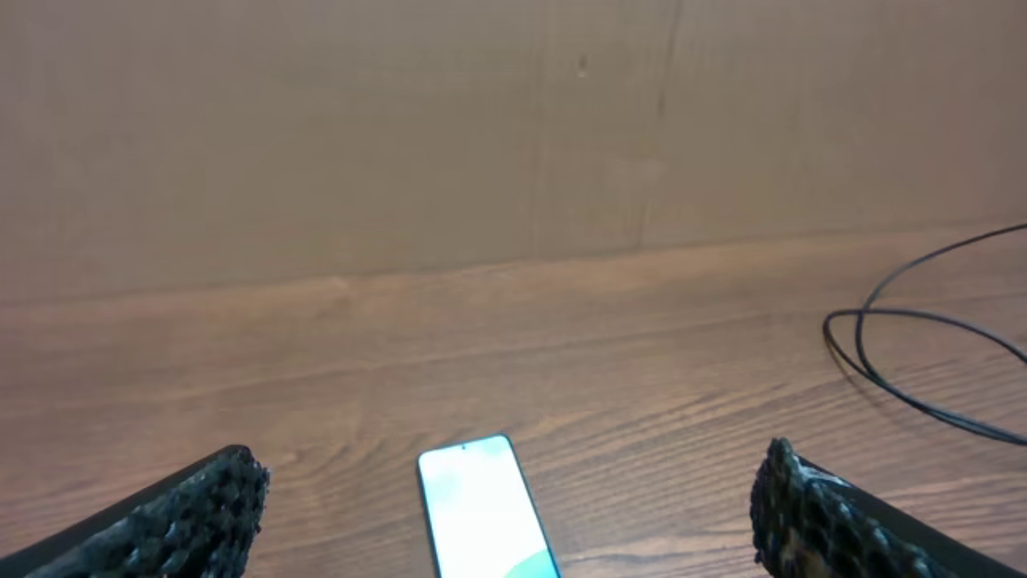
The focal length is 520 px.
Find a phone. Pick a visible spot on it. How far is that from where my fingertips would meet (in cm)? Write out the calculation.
Where the fingertips would meet: at (509, 474), depth ~ 9.5 cm
Phone: at (490, 540), depth ~ 35.5 cm
Ahead = object depth - fingertip depth = 35.5 - 9.5 = 26.0 cm
Right of the fingertips ~ -1.6 cm
Down from the fingertips ~ 13.7 cm
Distance = sqrt(ahead**2 + right**2 + down**2) = sqrt(26.0**2 + (-1.6)**2 + 13.7**2) = 29.4 cm
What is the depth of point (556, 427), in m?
0.447
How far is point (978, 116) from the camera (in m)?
0.685
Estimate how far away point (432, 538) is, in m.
0.357
